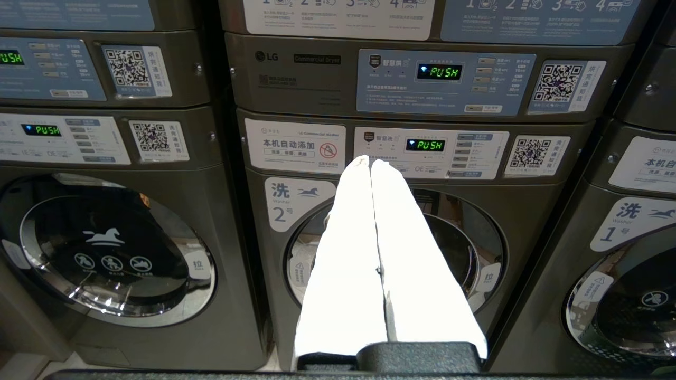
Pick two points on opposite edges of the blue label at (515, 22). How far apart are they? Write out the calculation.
Actual size ~ 28.3 cm
Opposite edges: (442, 22), (629, 22)
Size in the image = 629 - 442 = 187 px
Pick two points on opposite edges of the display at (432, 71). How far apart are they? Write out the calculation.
Actual size ~ 6.9 cm
Opposite edges: (418, 71), (460, 72)
Size in the image = sqrt((460 - 418)**2 + (72 - 71)**2) = 42 px
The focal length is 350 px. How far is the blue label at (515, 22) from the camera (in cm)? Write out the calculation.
Distance = focal length * actual size / size in the image = 350 * 28.3 / 187 = 53.0 cm
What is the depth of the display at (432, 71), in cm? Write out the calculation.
Distance = focal length * actual size / size in the image = 350 * 6.9 / 42 = 57.5 cm
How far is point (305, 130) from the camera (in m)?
0.64
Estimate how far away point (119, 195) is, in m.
0.76
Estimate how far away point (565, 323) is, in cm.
91.4
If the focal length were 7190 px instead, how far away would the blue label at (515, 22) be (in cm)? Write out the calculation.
Distance = focal length * actual size / size in the image = 7190 * 28.3 / 187 = 1088.1 cm
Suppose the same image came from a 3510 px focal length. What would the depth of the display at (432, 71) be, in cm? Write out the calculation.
Distance = focal length * actual size / size in the image = 3510 * 6.9 / 42 = 576.6 cm
